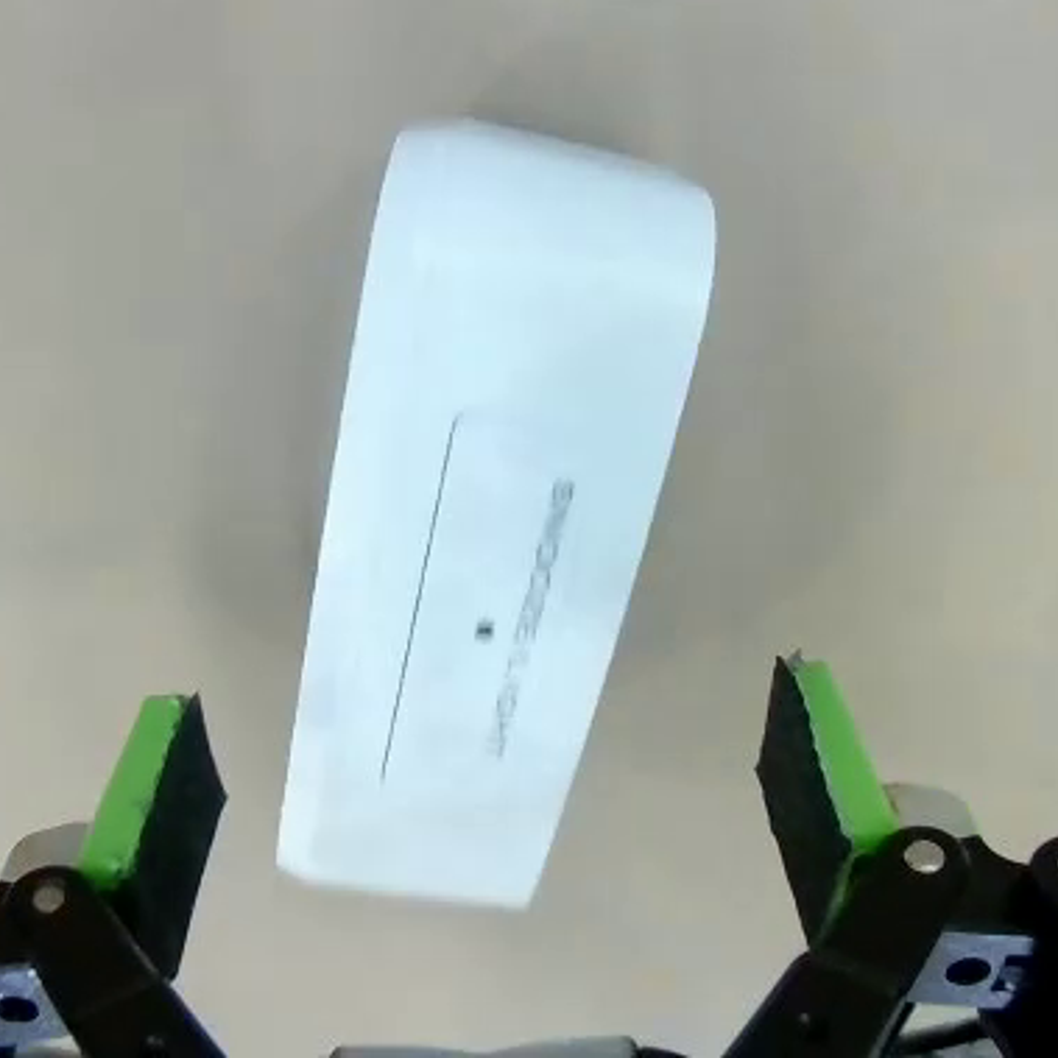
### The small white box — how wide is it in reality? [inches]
1.8 inches.

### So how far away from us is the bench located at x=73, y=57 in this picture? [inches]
7.8 inches.

